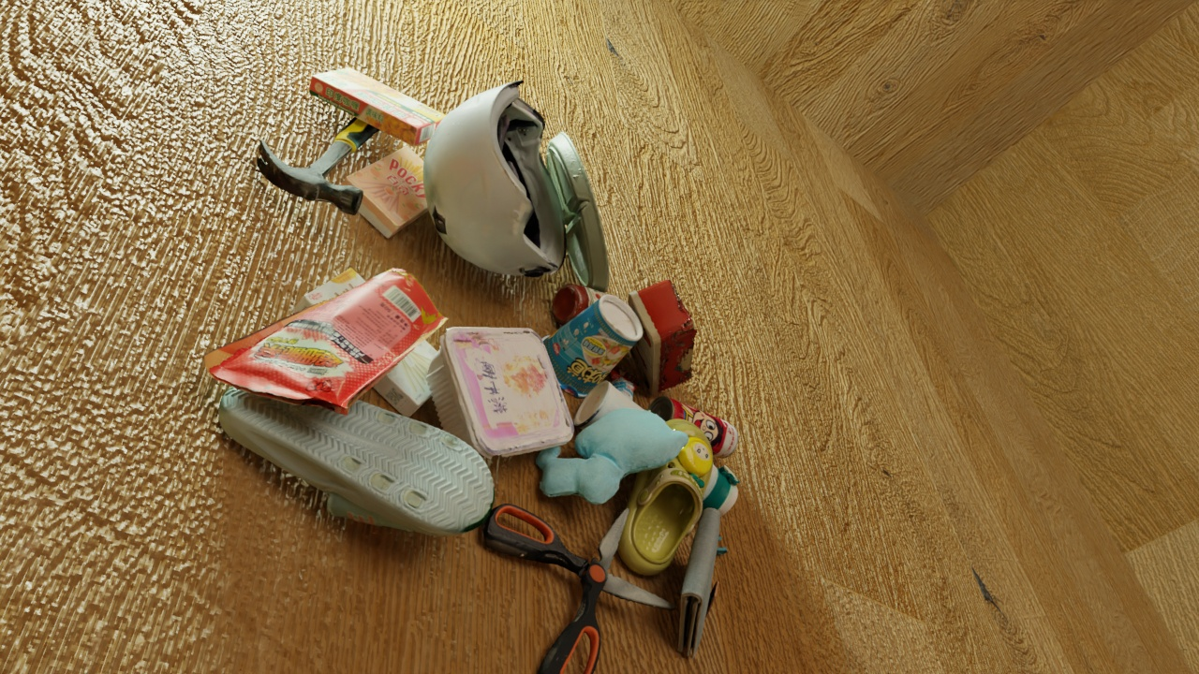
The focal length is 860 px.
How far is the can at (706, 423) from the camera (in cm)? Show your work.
Endpoints: (656, 397), (734, 452)
Actual size ≈ 12.9 cm
Size in the image = sqrt((734 - 656)^2 + (452 - 397)^2) = 95 px
Distance = focal length * actual size / size in the image = 860 * 12.9 / 95 = 116.8 cm
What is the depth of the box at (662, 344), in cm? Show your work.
Endpoints: (648, 286), (680, 383)
Actual size ≈ 13.7 cm
Size in the image = sqrt((680 - 648)^2 + (383 - 286)^2) = 102 px
Distance = focal length * actual size / size in the image = 860 * 13.7 / 102 = 115.5 cm
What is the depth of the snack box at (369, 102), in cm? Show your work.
Endpoints: (314, 75), (432, 132)
Actual size ≈ 16.6 cm
Size in the image = sqrt((432 - 314)^2 + (132 - 75)^2) = 131 px
Distance = focal length * actual size / size in the image = 860 * 16.6 / 131 = 109.0 cm
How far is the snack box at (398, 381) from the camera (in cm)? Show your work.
Endpoints: (325, 281), (430, 397)
Actual size ≈ 16.1 cm
Size in the image = sqrt((430 - 325)^2 + (397 - 281)^2) = 156 px
Distance = focal length * actual size / size in the image = 860 * 16.1 / 156 = 88.8 cm
